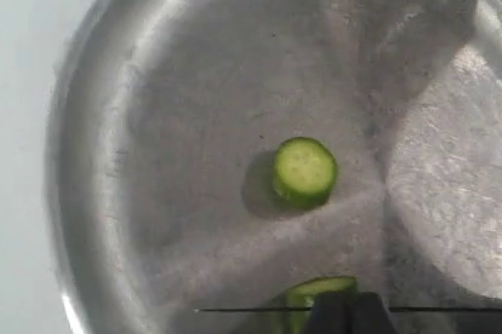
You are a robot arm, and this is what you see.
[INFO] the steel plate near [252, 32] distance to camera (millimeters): 247
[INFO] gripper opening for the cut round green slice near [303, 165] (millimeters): 24
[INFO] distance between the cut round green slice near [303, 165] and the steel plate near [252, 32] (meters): 0.06
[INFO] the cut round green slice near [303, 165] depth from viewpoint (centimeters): 22
